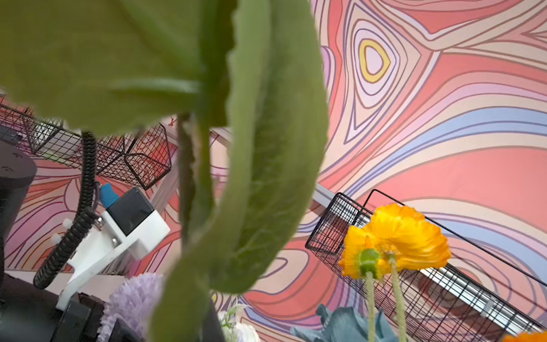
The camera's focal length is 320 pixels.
Q: What depth would a depth sensor at the camera report for point (x=202, y=294)? Round it.
A: 0.07 meters.
Q: Does the gap between the lens and point (x=541, y=289) exceed 0.9 meters? Reply YES or NO.
A: NO.
Q: distance camera point (x=373, y=96)
Round it.
A: 0.72 meters.
